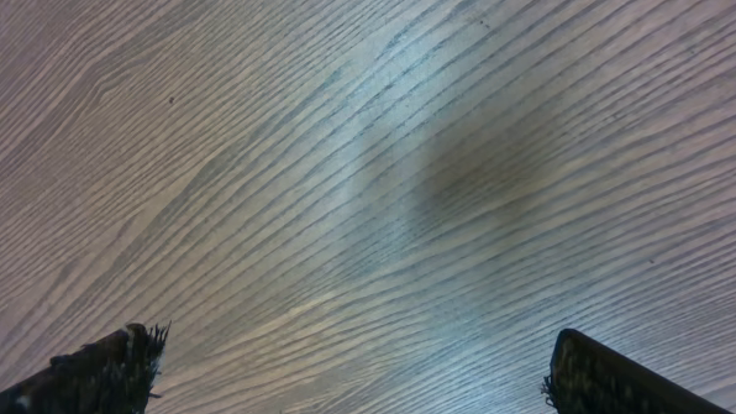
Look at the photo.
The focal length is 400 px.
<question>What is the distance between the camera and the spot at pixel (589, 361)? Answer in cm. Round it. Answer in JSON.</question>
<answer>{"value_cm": 8}</answer>
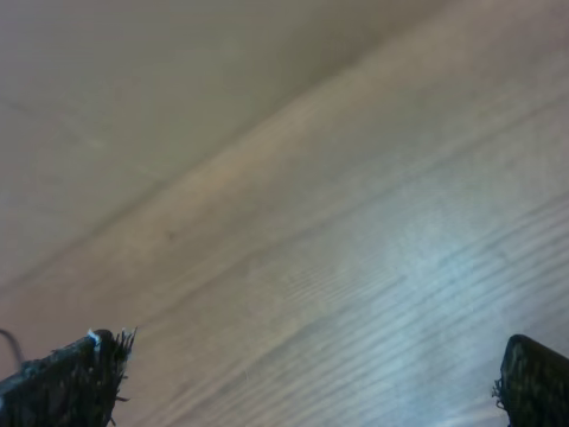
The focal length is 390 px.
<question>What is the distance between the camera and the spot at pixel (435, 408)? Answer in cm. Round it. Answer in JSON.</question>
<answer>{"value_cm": 32}</answer>
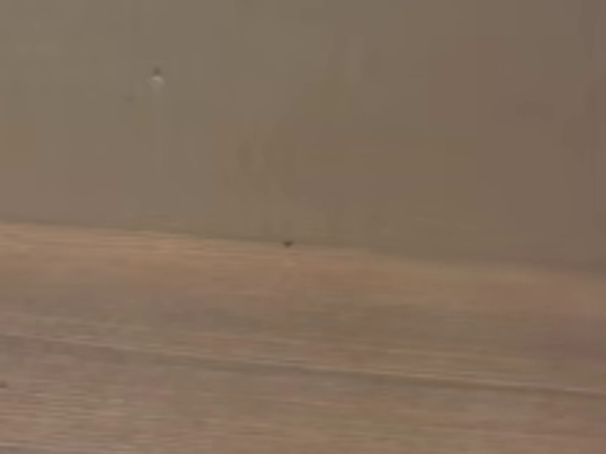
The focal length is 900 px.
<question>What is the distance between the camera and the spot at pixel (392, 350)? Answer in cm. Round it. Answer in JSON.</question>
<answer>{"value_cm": 53}</answer>
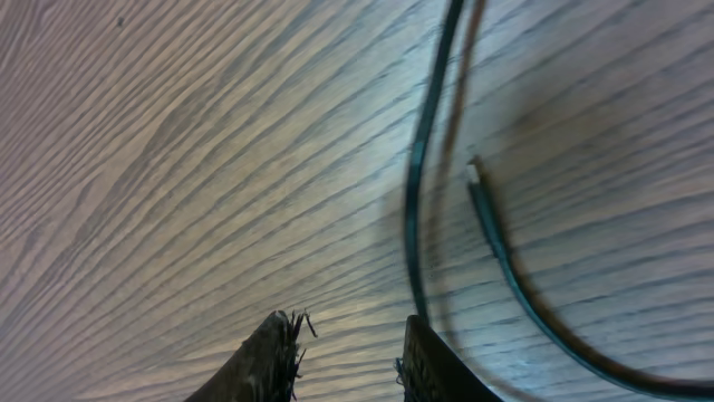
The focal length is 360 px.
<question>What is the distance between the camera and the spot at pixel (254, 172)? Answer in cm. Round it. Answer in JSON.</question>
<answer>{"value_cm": 17}</answer>
